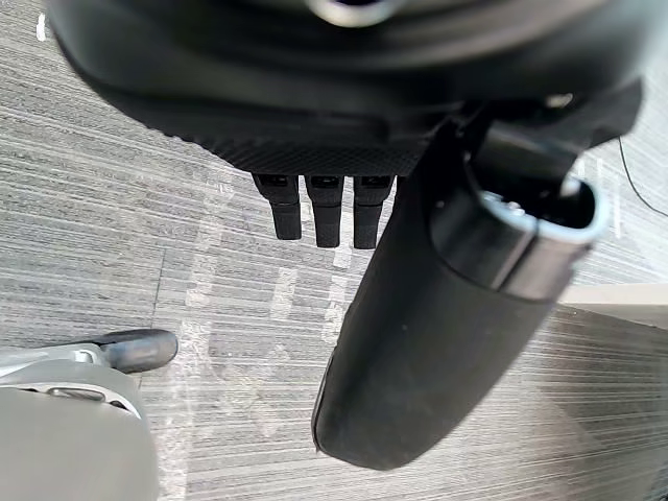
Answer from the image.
Of the spot at (383, 338) and the spot at (25, 118), which is a longer way from the camera?

The spot at (25, 118)

Of the spot at (526, 397) and the spot at (167, 397), which is a longer way from the camera?

The spot at (526, 397)

Quick check: how far is the spot at (167, 397) from the spot at (383, 338) in cm?

61.7 centimetres

How far do you reckon the spot at (526, 397) is from the spot at (145, 169) in cm?

111.3 centimetres

Looking at this photo, what's the depth of the spot at (62, 144) in cm?

49.6 centimetres

